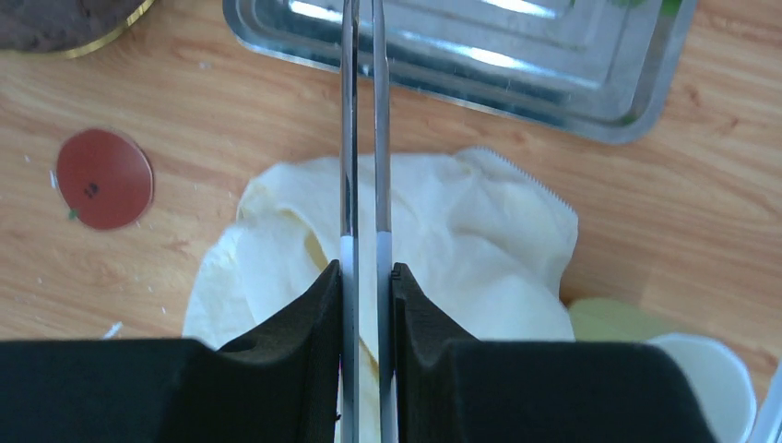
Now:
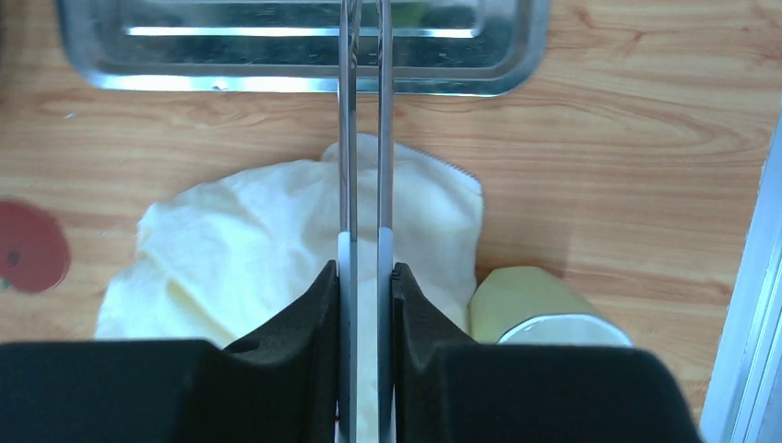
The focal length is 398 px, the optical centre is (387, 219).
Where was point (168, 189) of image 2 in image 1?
[278, 158]
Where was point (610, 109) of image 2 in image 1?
[701, 177]
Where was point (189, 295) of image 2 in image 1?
[324, 254]
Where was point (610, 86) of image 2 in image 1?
[704, 158]
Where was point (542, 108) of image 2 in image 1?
[644, 163]
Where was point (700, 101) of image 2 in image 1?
[776, 188]
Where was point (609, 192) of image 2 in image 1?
[686, 250]
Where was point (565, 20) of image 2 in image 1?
[678, 95]
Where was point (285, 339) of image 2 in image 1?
on the gripper
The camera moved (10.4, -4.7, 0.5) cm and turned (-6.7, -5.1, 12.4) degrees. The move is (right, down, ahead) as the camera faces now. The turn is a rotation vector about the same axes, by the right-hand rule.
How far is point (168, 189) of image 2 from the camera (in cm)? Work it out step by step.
Same point in image 1: (278, 158)
Lens distortion: small
Without the rotation = (278, 158) rotated by (6.7, 5.1, -12.4) degrees = (298, 133)
Disparity in x = 298 − 168 = 130 px
Pixels from centre = 298 − 387 = -89 px
Depth = (focal length × move right − pixels from centre × move ahead) / disparity = (398 × 10.4 − (-89) × 0.5) / 130 = (4139.2 − (-44.5)) / 130 = 4183.7 / 130 = 32.2 cm
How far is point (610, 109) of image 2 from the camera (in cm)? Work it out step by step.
Same point in image 1: (701, 177)
Lens distortion: small
Without the rotation = (701, 177) rotated by (6.7, 5.1, -12.4) degrees = (750, 45)
Disparity in x = 750 − 610 = 140 px
Pixels from centre = 750 − 387 = 363 px
Depth = (focal length × move right − pixels from centre × move ahead) / disparity = (398 × 10.4 − 363 × 0.5) / 140 = (4139.2 − 181.5) / 140 = 3957.7 / 140 = 28.3 cm
